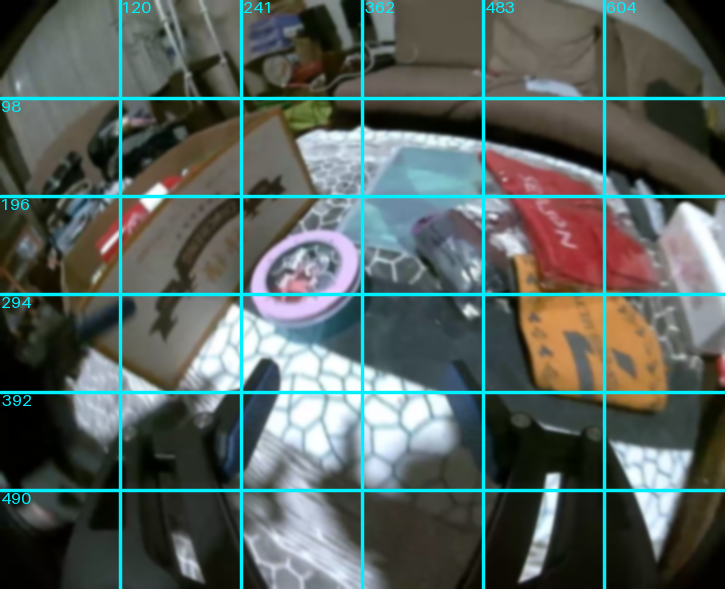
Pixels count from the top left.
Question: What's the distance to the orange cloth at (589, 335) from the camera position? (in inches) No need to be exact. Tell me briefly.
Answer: Roughly 7 inches.

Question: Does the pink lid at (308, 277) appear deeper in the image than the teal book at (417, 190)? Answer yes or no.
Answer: No.

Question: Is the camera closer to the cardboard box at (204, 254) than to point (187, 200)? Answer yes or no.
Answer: No.

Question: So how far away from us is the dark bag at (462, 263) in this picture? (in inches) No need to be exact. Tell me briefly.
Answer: Around 9 inches.

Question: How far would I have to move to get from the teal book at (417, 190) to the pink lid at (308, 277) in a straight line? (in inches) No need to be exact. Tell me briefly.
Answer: About 8 inches apart.

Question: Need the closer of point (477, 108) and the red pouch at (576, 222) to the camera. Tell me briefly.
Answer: The red pouch at (576, 222).

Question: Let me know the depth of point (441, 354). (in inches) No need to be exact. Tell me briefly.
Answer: That's 9 inches.

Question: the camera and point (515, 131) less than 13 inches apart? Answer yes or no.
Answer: No.

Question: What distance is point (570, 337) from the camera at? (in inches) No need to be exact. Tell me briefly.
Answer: Somewhere near 7 inches.

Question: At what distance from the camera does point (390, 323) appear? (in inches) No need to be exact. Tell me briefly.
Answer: 10 inches or so.

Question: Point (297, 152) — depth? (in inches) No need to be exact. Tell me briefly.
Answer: 13 inches from the camera.

